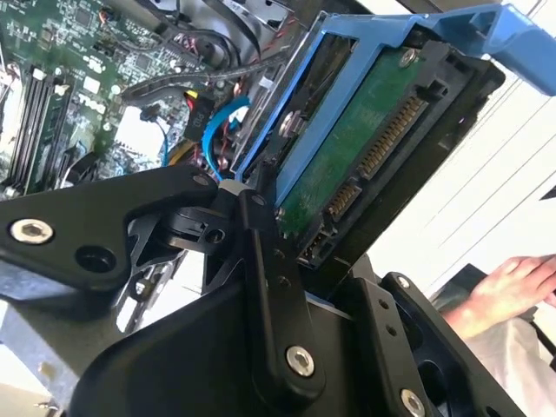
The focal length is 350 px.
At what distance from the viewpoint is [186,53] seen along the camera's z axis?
12.58 inches

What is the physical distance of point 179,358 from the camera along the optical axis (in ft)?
0.205

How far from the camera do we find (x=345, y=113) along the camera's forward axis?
0.120 meters

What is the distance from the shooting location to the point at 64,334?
0.205 feet

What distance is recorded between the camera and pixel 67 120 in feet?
1.161

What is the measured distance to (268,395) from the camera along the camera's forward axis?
0.201 feet

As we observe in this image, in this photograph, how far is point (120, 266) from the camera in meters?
0.068

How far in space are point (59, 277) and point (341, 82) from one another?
10.9 cm

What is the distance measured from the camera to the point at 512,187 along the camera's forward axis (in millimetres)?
408

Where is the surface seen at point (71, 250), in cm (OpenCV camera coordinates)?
(-3.9, 0.8, 6.6)

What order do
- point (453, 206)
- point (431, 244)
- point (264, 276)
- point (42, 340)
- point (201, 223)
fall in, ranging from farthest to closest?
point (431, 244), point (453, 206), point (201, 223), point (264, 276), point (42, 340)

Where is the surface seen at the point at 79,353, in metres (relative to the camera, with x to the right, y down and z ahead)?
(-0.035, 0.026, 0.061)

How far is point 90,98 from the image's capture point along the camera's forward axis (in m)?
0.343

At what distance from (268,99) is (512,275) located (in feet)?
1.938

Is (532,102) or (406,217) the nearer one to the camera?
(532,102)

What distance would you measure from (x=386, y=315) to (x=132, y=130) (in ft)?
1.099

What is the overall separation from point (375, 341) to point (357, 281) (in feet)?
0.082

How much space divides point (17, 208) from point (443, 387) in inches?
4.32

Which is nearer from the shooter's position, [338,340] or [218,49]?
[338,340]

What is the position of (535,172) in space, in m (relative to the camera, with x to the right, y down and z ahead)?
(0.302, -0.040, 0.398)

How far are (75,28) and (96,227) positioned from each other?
1.073 feet

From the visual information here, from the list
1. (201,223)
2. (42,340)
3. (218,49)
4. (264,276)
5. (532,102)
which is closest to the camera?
(42,340)

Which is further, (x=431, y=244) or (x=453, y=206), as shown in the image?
(x=431, y=244)
